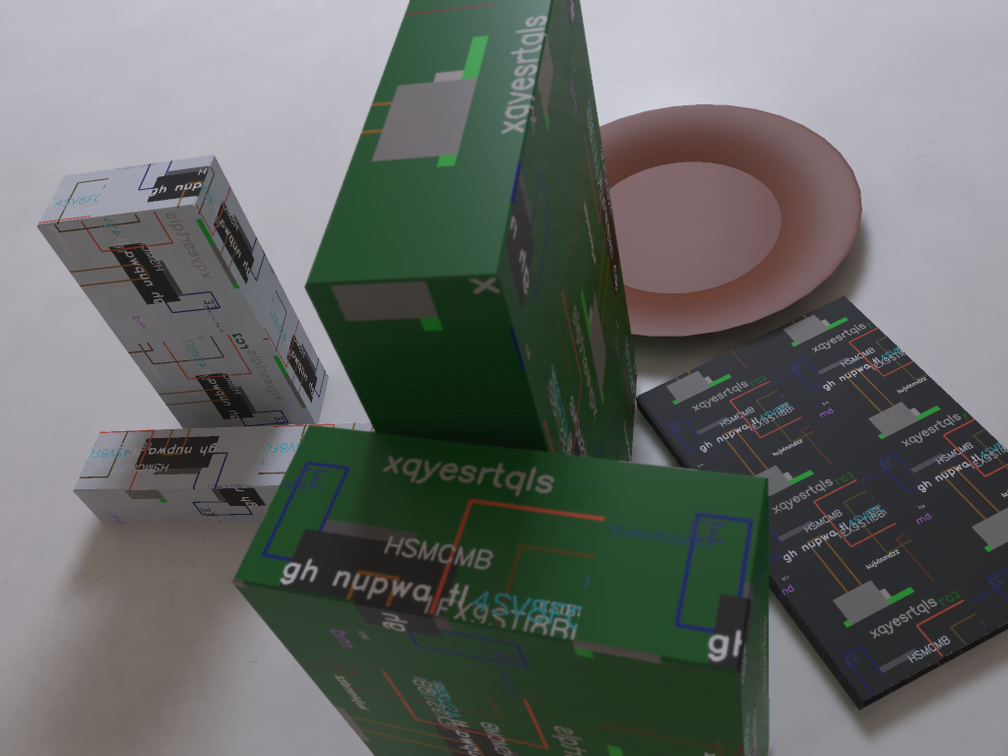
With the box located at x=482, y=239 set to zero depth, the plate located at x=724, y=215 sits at 375 mm.
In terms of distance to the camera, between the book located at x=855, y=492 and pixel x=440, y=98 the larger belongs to the book located at x=855, y=492.
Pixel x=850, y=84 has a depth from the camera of 714 mm.
